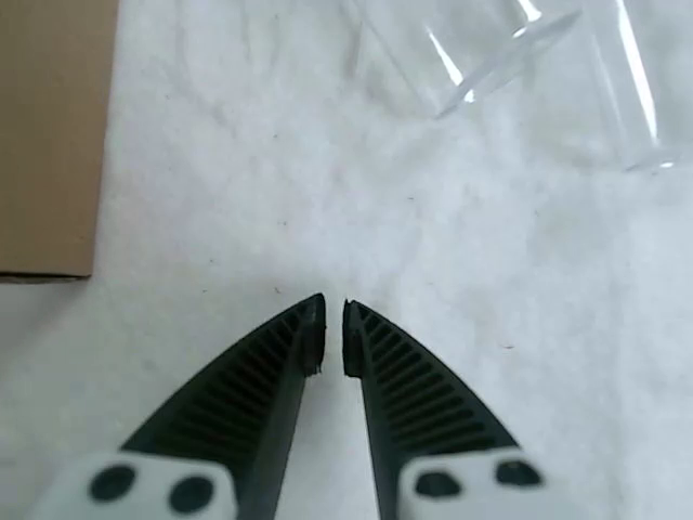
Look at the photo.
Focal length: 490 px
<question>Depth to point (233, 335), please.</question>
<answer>From the lens, point (233, 335) is about 17.0 cm away.</answer>
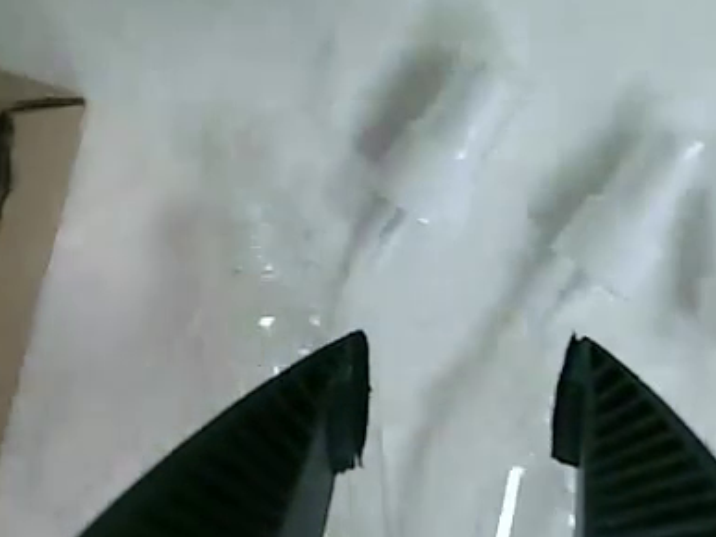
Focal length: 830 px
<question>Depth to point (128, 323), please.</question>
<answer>From the lens, point (128, 323) is about 22.3 cm away.</answer>
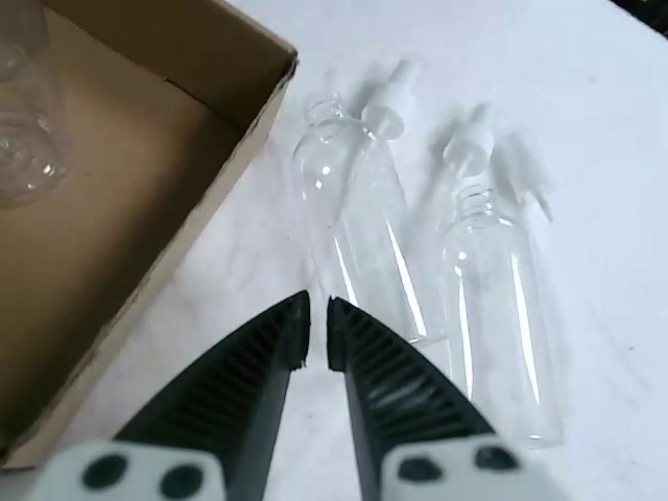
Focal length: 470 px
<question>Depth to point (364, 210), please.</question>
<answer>From the lens, point (364, 210) is about 23.7 cm away.</answer>
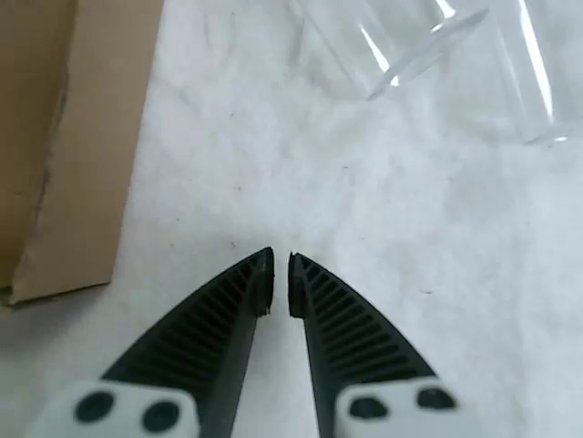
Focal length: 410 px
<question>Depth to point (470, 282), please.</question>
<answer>From the lens, point (470, 282) is about 18.1 cm away.</answer>
